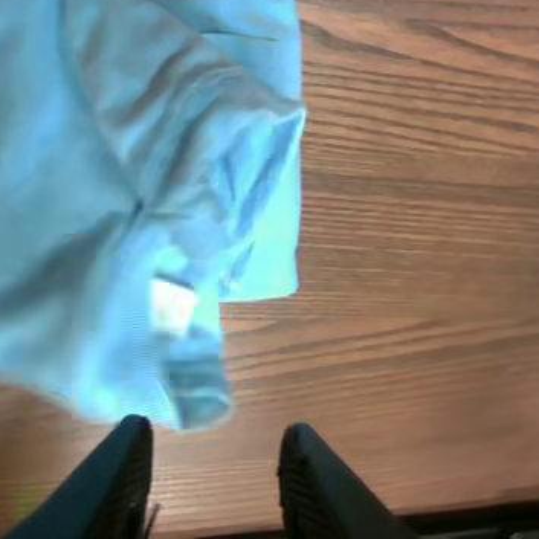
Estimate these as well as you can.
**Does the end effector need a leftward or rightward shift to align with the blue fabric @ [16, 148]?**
left

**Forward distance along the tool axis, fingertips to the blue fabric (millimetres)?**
about 127 mm

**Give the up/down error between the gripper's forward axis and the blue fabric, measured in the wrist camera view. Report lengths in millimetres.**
27 mm up

